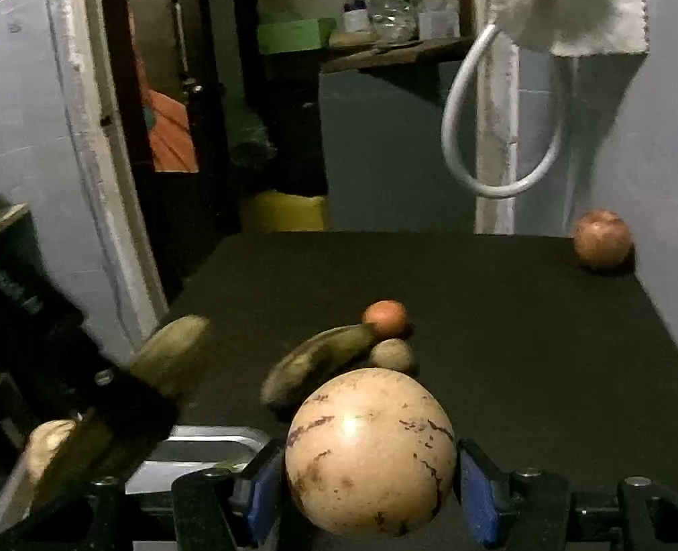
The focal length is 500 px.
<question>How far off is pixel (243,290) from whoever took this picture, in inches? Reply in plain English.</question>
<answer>The camera depth at pixel (243,290) is 20 inches.</answer>
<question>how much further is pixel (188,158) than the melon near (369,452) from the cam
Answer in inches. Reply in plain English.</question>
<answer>Taking the melon near (369,452) as the reference, pixel (188,158) is farther away by 61 inches.</answer>
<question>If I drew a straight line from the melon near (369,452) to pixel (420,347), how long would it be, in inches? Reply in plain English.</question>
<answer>The melon near (369,452) and pixel (420,347) sit about 12 inches from each other.</answer>
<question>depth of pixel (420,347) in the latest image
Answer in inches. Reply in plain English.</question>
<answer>The range from the camera to pixel (420,347) in the latest image is 16 inches.</answer>
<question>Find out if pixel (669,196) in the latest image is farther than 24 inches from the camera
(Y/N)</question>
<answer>N.</answer>
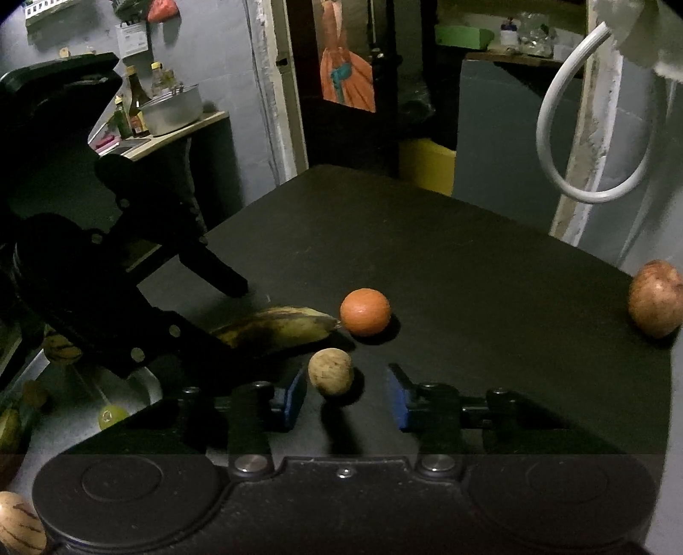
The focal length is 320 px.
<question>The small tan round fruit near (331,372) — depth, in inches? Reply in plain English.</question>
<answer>From the lens, the small tan round fruit near (331,372) is about 7 inches away.</answer>
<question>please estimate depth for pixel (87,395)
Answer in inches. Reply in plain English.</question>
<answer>The estimated depth of pixel (87,395) from the camera is 8 inches.</answer>
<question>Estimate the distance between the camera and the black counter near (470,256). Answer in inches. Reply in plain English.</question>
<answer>Along the camera's viewing axis, the black counter near (470,256) is 11 inches out.</answer>
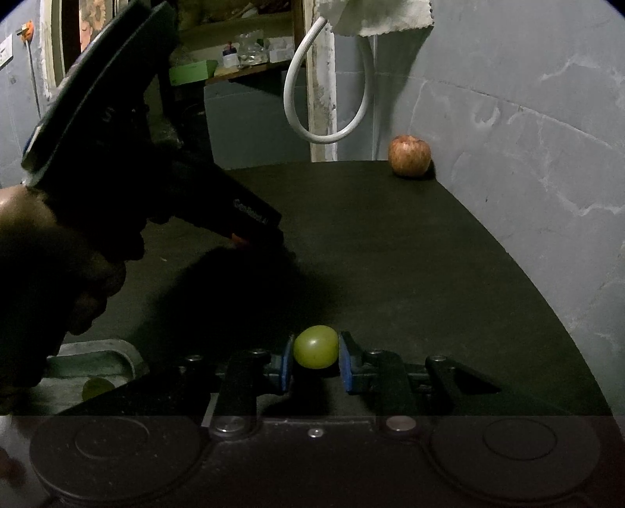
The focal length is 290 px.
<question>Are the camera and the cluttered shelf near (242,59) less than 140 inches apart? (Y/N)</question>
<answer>Y.</answer>
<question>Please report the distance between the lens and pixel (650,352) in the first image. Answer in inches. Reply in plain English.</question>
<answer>The distance from the camera to pixel (650,352) in the first image is 14 inches.</answer>
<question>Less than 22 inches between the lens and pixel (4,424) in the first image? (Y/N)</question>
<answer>N.</answer>
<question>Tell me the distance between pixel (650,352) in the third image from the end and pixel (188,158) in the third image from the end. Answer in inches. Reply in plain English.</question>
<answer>The direct distance between pixel (650,352) in the third image from the end and pixel (188,158) in the third image from the end works out to 63 inches.</answer>
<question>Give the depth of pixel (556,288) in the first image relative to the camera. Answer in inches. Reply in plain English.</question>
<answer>Seen from the camera, pixel (556,288) in the first image lies at a depth of 18 inches.</answer>
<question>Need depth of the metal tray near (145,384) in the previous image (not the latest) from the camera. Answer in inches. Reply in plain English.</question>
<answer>The camera depth at the metal tray near (145,384) in the previous image (not the latest) is 7 inches.</answer>
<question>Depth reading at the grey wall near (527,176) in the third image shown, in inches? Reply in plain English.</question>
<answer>Relative to the camera, the grey wall near (527,176) in the third image shown sits at a depth of 8 inches.</answer>
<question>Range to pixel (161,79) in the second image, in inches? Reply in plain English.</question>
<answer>Pixel (161,79) in the second image is at a depth of 31 inches.</answer>
